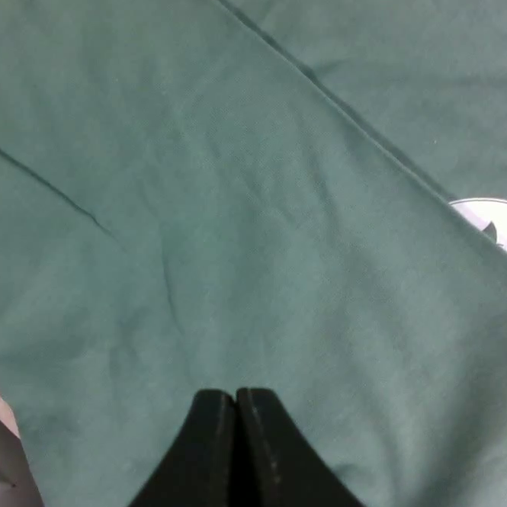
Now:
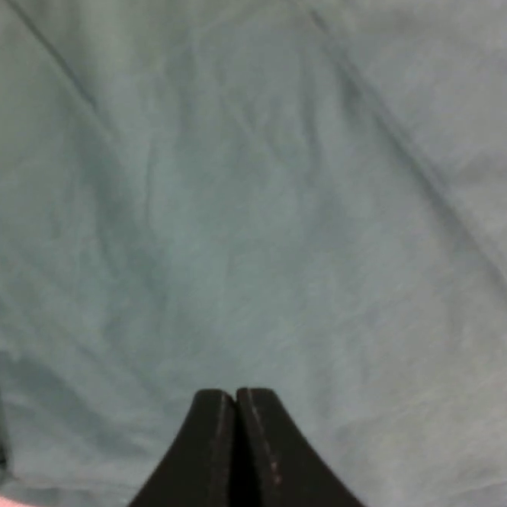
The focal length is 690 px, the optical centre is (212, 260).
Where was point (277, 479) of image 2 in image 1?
on the gripper
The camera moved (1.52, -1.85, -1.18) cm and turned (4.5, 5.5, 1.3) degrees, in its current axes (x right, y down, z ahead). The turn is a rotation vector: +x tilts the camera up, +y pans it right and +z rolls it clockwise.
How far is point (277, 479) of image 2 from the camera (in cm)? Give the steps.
Match in image 1: it moves with the camera, so can't triangulate
Estimated depth ≈ 8.5 cm
